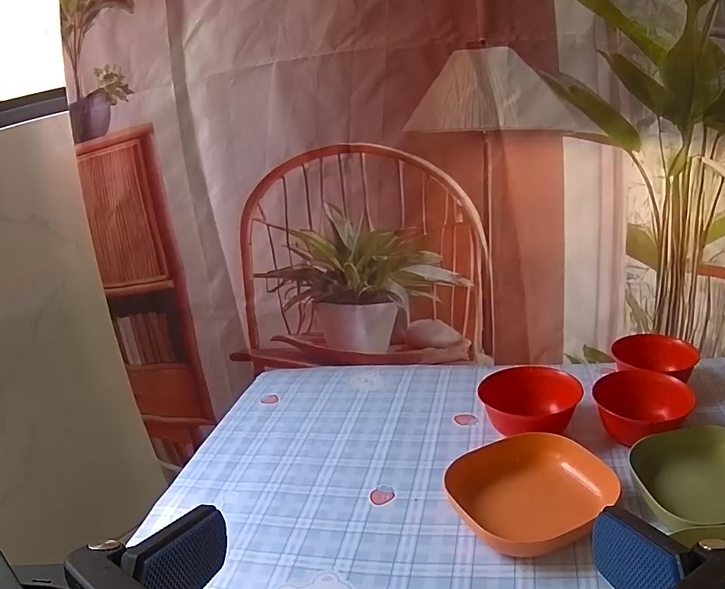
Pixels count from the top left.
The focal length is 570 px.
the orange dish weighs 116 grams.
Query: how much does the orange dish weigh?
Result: 116 grams
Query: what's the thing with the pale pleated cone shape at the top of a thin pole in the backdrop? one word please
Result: lamp
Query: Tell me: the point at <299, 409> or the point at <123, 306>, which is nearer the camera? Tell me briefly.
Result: The point at <299, 409> is in front.
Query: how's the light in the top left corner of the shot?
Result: very bright, blown out to white
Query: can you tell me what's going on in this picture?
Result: a two-fingered gripper is facing a table with a blue checked cloth and some colorful bowls and dishes on it, in front of a hanging backdrop printed with a cozy room scene.
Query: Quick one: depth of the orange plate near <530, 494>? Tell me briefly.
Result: Depth: 47.8 cm.
